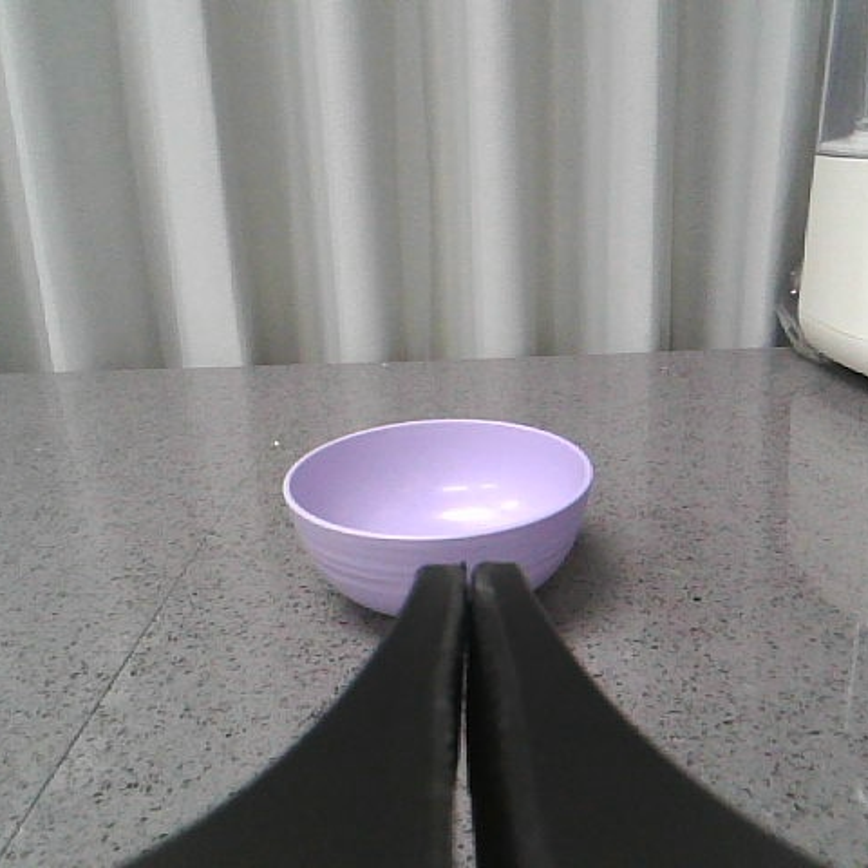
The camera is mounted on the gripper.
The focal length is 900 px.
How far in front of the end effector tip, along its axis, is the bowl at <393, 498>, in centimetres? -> 28.8 centimetres
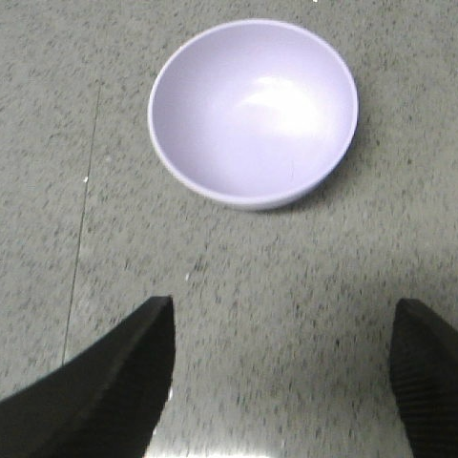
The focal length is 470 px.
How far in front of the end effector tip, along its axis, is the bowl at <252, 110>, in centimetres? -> 25.3 centimetres
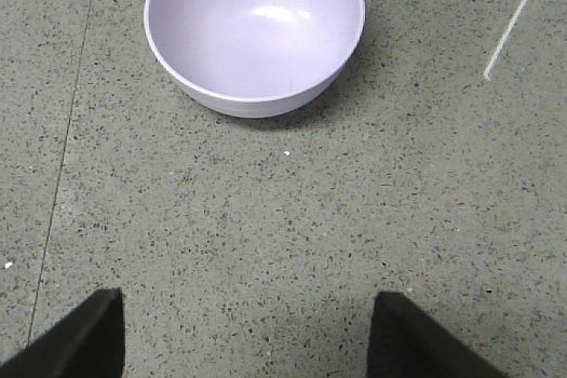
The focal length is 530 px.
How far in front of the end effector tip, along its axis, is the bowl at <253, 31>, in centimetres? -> 28.9 centimetres
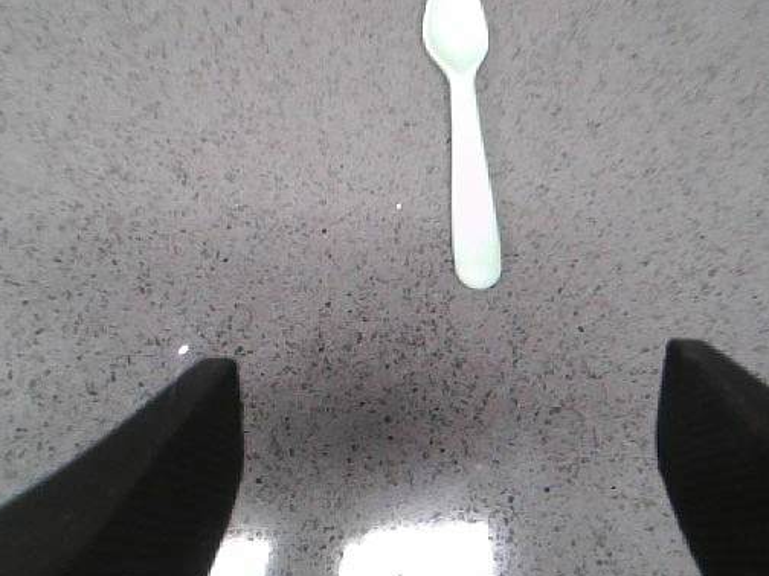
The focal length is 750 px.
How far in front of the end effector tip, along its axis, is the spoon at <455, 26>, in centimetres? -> 27.4 centimetres
